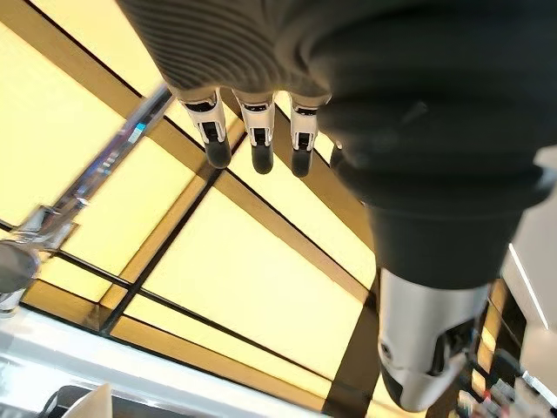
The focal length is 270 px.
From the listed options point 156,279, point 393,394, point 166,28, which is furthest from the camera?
point 156,279

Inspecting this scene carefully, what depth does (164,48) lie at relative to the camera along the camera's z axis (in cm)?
7.0

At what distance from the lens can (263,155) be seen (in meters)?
0.189

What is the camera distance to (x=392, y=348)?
0.084 m

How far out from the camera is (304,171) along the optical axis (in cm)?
19.8

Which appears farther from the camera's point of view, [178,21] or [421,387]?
[421,387]

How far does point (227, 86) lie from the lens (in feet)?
0.261

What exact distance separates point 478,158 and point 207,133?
0.134 meters

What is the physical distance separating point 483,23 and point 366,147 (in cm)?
2.5

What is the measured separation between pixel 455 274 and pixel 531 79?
4.1cm

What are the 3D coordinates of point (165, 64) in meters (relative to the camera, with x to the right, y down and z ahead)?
(-0.033, -0.044, 0.076)

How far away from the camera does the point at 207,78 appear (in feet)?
0.253

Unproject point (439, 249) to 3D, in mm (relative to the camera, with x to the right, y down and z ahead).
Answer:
(35, 6, 62)

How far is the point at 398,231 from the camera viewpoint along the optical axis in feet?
0.212

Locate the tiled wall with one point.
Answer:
[234,260]

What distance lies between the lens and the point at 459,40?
0.043 metres

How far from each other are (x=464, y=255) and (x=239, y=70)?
71 millimetres

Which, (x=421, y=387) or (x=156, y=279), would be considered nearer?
(x=421, y=387)
